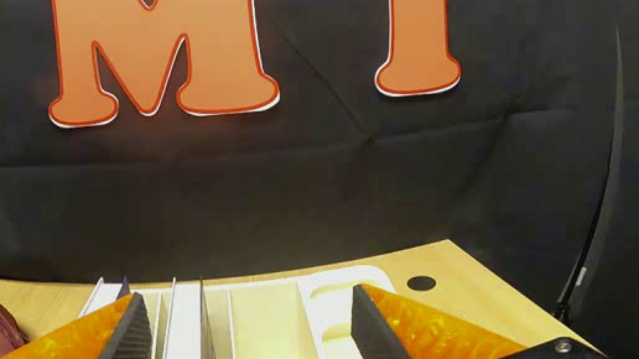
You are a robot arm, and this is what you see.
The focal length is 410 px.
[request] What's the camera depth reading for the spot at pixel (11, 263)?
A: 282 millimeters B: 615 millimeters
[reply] B
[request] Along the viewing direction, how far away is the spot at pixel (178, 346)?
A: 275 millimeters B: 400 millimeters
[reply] A
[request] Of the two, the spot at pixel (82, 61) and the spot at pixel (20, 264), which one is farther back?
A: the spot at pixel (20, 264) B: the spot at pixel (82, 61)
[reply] A
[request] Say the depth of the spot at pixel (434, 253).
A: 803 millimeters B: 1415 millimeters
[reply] A
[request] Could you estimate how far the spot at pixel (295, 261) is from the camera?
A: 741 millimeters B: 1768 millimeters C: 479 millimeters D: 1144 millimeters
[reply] A
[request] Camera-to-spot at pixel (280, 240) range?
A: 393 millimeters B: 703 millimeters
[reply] B
